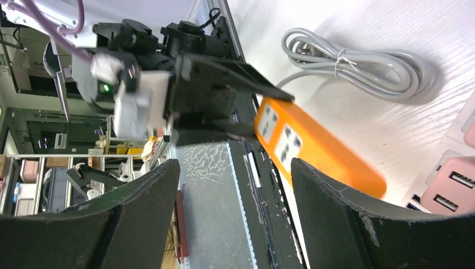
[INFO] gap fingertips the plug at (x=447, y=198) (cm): 13.9
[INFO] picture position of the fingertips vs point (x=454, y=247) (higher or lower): higher
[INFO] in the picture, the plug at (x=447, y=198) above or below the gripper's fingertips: below
